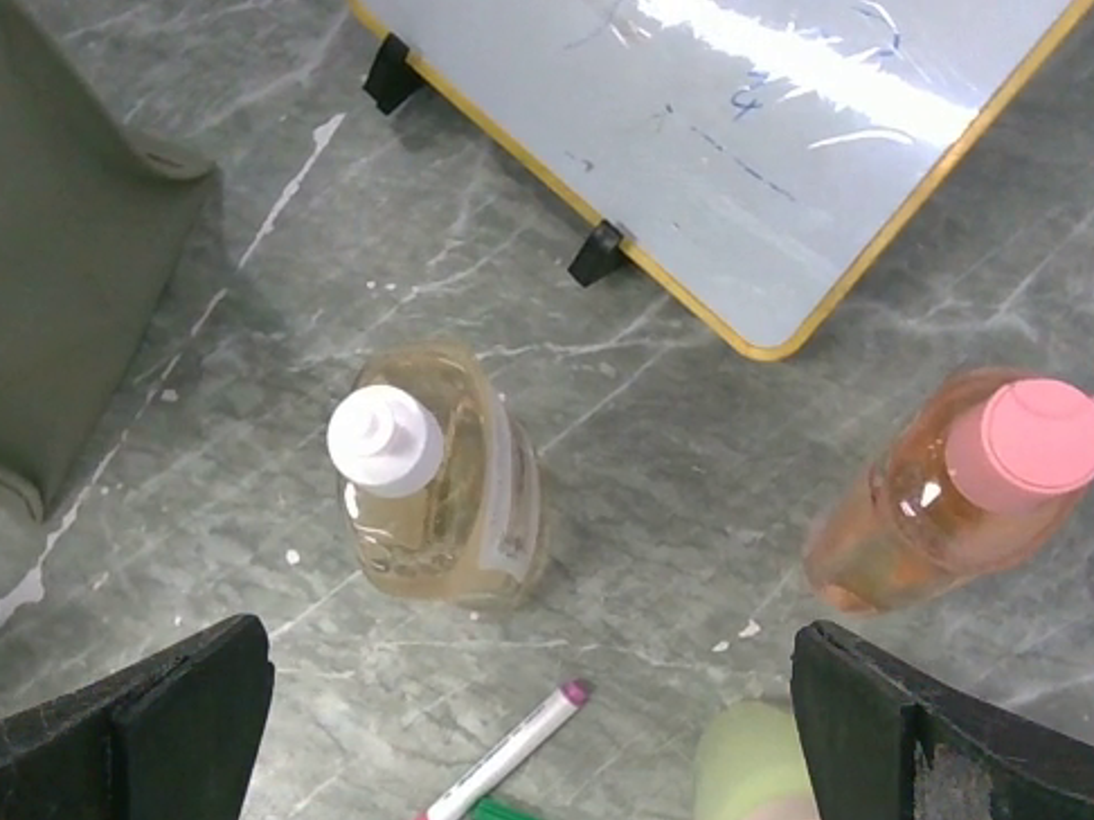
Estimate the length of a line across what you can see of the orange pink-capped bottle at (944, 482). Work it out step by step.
Real span ≈ 5.0 cm
Endpoints: (896, 439), (1027, 557)
Span in the image = √((1027 − 896)² + (557 − 439)²) = 176 px
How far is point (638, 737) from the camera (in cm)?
41.3
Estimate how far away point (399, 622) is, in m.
0.434
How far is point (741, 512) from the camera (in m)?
0.420
